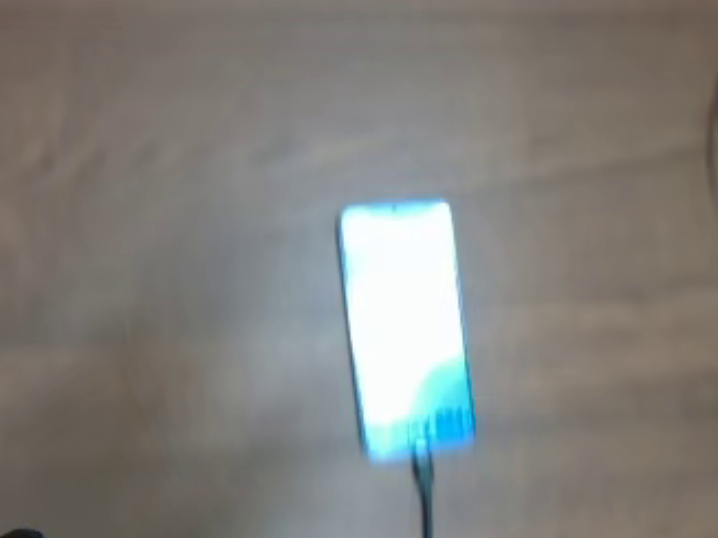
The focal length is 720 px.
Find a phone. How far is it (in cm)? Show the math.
Pixel: (393, 232)
Endpoints: (392, 203), (420, 453)
Size in the image = sqrt((420 - 392)**2 + (453 - 203)**2) = 252 px
Physical size ~ 16.4 cm
Depth = focal length * physical size / size in the image = 720 * 16.4 / 252 = 46.9 cm
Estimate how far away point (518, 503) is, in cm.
48.4
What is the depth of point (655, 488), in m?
0.51
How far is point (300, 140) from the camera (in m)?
0.47
